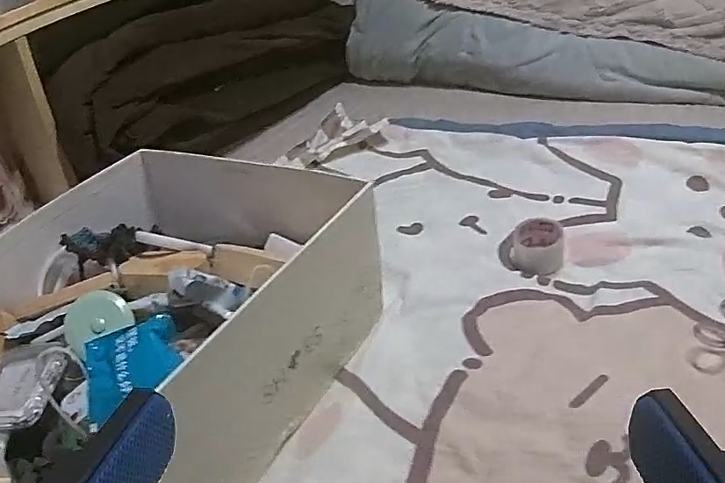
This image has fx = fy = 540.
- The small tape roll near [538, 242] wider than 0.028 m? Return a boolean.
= true
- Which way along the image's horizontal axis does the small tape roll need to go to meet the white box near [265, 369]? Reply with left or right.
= left
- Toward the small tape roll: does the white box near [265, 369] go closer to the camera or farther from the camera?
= farther
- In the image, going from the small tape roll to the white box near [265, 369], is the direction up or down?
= down
